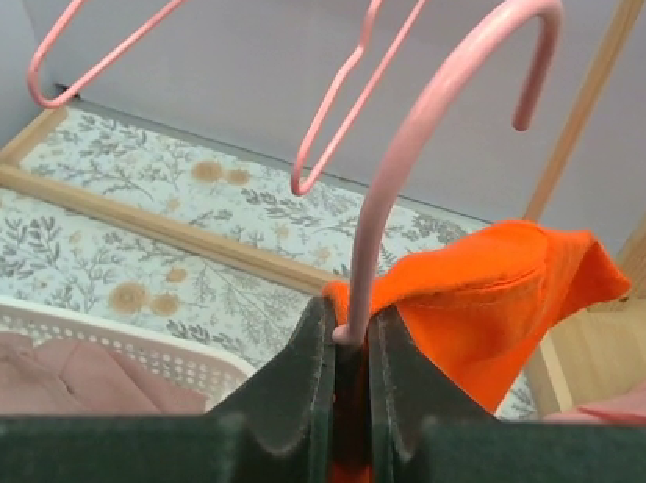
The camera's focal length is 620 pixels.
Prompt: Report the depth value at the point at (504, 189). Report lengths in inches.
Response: 29.5 inches

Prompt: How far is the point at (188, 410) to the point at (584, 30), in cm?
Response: 50.8 centimeters

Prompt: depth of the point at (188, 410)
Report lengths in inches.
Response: 21.3 inches

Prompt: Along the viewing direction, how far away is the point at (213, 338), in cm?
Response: 64.7 centimeters

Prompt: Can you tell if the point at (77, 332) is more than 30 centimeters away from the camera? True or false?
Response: True

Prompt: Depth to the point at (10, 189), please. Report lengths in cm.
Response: 75.8 centimeters

